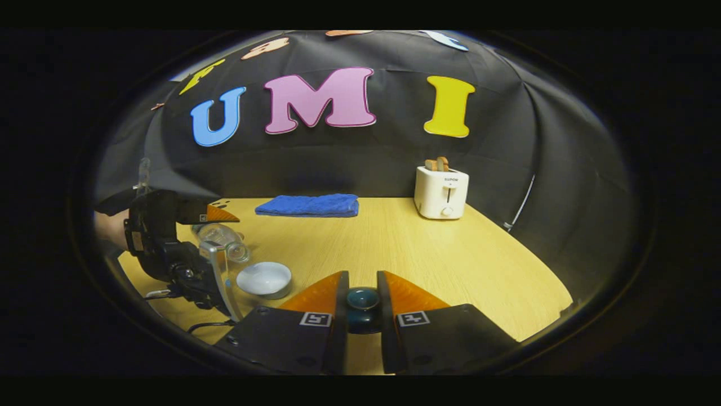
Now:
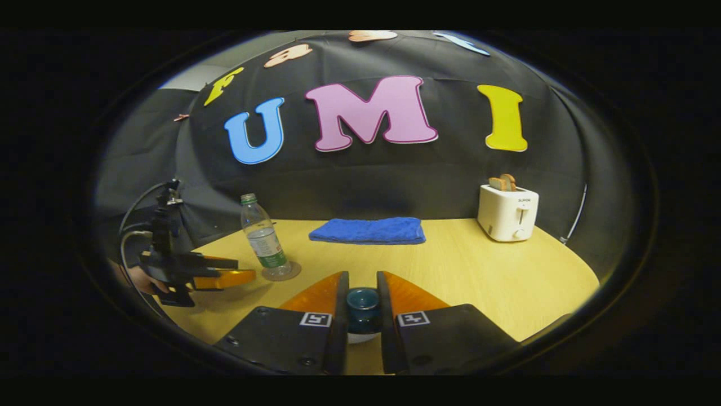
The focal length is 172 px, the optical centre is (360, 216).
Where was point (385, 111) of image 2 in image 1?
[330, 99]
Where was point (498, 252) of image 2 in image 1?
[428, 229]
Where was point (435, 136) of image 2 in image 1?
[373, 121]
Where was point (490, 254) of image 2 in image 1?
[420, 230]
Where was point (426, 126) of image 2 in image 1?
[366, 111]
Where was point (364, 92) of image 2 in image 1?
[316, 82]
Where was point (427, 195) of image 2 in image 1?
[363, 174]
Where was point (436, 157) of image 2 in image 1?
[374, 139]
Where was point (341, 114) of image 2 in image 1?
[291, 101]
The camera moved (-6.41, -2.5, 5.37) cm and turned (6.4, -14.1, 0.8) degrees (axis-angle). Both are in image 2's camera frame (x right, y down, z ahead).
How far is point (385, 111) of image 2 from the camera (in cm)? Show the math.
Same point in image 1: (330, 99)
Lens distortion: too large to triangulate
Depth by eye ≈ 38.0 cm
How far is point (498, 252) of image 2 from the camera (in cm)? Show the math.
Same point in image 1: (428, 229)
Lens distortion: too large to triangulate
Depth by eye ≈ 29.8 cm
